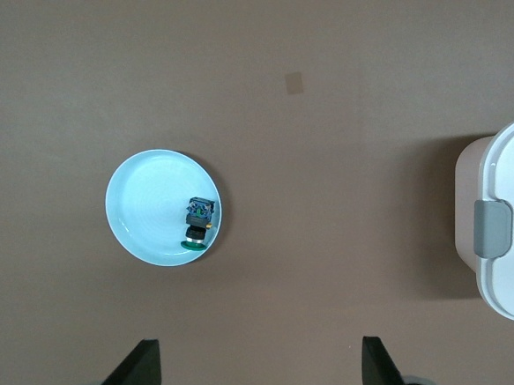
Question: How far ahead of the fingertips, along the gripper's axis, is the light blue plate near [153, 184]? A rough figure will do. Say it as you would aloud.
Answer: Three hundred eighty-four millimetres

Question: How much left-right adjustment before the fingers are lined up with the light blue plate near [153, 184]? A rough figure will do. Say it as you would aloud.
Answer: One hundred ninety-eight millimetres to the left

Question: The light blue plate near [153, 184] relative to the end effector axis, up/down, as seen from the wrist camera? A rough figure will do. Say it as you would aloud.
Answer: Seventy-eight millimetres up

